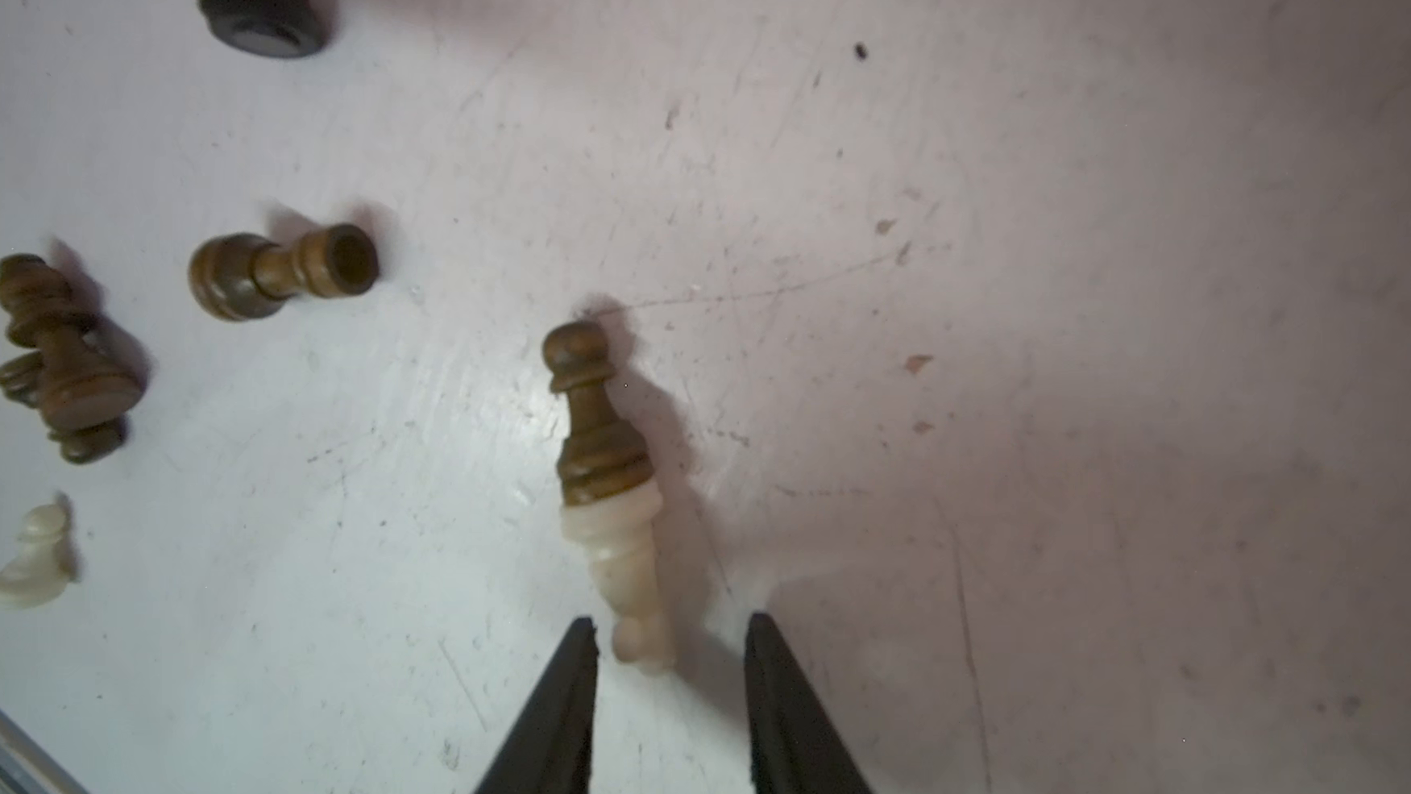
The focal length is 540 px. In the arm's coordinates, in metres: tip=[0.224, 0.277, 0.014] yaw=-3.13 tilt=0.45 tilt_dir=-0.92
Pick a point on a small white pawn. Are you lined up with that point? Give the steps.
Small white pawn: at (32, 580)
Where the gripper would land: (689, 615)
Gap right in the picture ≈ -0.187 m
Gap up in the picture ≈ -0.020 m (measured in the arm's xy plane; from this camera angle, the point appears above the landing spot)
Picture right, in the arm's axes = (cos(yaw), sin(yaw)) = (cos(-3.13), sin(-3.13)) = (-1.000, -0.012)
Picture up, in the arm's axes = (-sin(yaw), cos(yaw)) = (0.012, -1.000)
Move = gap right × picture right + gap up × picture up = -0.187 × (-1.000, -0.012) + (-0.020) × (0.012, -1.000) = (0.187, 0.022) m
Target = tip + move = (0.224, 0.277) + (0.187, 0.022) = (0.411, 0.299) m
Distance to move = √(0.187² + 0.022²) = 0.188 m
Lined up (within 0.02 m)? 0.188 ≥ 0.02, so no
